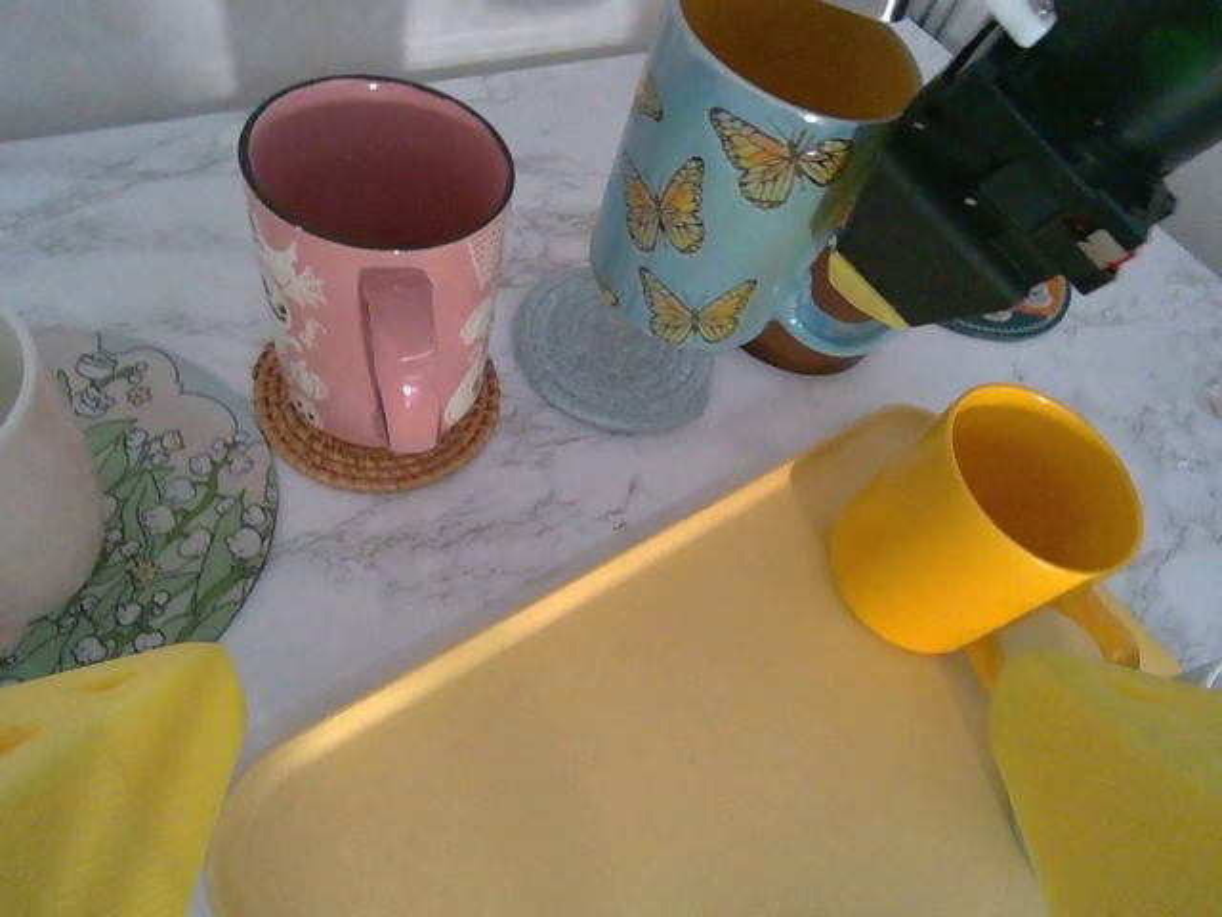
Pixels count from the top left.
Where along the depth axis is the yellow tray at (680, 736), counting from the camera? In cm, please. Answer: Somewhere near 28.5 centimeters.
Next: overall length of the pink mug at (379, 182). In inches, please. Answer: My estimate is 5.4 inches.
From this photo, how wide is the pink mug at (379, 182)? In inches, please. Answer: I'd estimate 3.1 inches.
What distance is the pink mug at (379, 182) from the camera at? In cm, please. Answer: It's 28.5 centimeters away.
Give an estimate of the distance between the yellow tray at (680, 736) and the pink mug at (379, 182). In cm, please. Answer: Around 24.1 centimeters, point to point.
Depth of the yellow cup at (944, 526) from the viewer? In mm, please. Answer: Around 266 millimeters.
